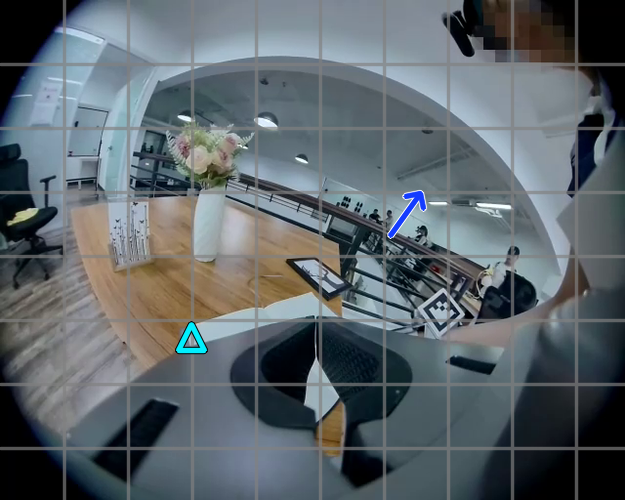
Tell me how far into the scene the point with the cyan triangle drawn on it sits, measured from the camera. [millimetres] The point with the cyan triangle drawn on it sits about 162 mm away.
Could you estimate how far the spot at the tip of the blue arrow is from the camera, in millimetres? Its depth is about 4685 mm.
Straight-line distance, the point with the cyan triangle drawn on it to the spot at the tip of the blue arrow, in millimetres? Close to 6539 mm.
